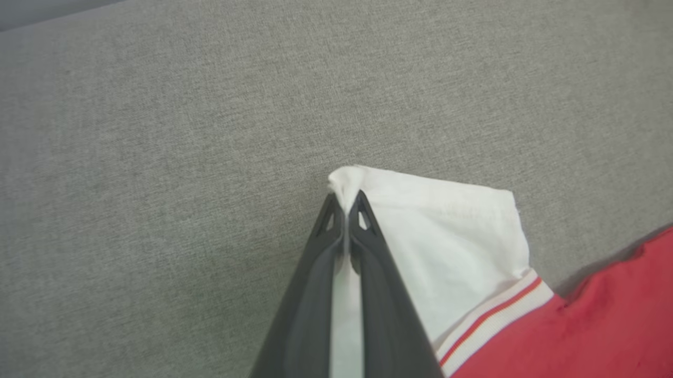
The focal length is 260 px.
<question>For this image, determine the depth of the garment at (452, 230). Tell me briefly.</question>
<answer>About 13.3 cm from the camera.</answer>
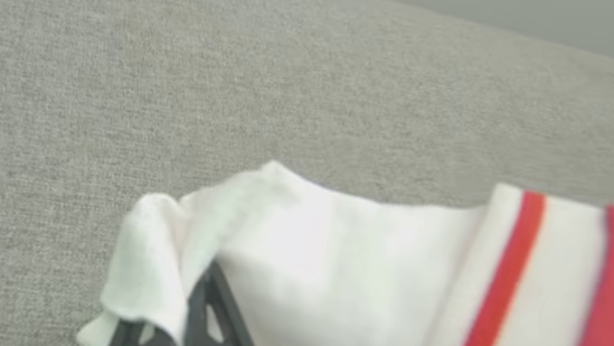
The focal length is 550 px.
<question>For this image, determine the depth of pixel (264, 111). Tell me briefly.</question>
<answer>About 21.8 cm from the camera.</answer>
